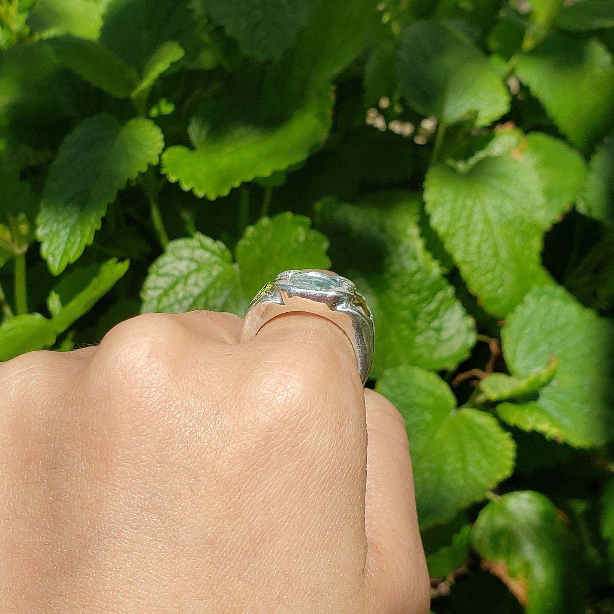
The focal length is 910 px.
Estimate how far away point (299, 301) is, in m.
0.162
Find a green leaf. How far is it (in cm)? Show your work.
Location: (503, 213)
Edge pixels: (470, 289), (536, 134)
Apparent size = √((536 - 470)² + (289 - 134)²) = 168 px
Actual size ≈ 4.4 cm
Depth = focal length · actual size / apparent size = 910 · 4.4 / 168 = 23.8 cm
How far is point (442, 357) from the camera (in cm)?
24.3
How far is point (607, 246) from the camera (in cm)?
26.8
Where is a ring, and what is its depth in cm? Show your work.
Location: (318, 303)
Edge pixels: (260, 291), (374, 326)
Apparent size = √((374 - 260)² + (326 - 291)²) = 119 px
Actual size ≈ 2.1 cm
Depth = focal length · actual size / apparent size = 910 · 2.1 / 119 = 16.1 cm
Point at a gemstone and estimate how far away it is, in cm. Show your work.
Location: (317, 281)
Edge pixels: (290, 278), (345, 284)
Apparent size = √((345 - 290)² + (284 - 278)²) = 55 px
Actual size ≈ 1.0 cm
Depth = focal length · actual size / apparent size = 910 · 1.0 / 55 = 16.5 cm
